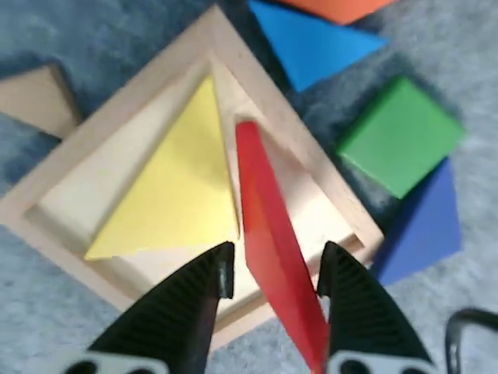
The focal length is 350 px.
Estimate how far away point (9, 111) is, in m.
0.130
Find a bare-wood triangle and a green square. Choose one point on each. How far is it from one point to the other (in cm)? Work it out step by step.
Bare-wood triangle: at (36, 97), depth ≈ 12.7 cm
Green square: at (400, 135), depth ≈ 12.9 cm
Gap in the image plane ≈ 13.3 cm
Depth gap = 12.9 - 12.7 = 0.2 cm
Straight-line distance = √(gap in the image plane² + depth gap²) = √(13.3² + 0.2²) = 13.3 cm
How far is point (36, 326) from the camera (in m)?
0.191
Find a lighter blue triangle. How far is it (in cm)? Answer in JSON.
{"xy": [312, 42], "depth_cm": 11.6}
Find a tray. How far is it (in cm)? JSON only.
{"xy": [117, 118], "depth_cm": 12.3}
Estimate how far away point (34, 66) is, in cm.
13.1
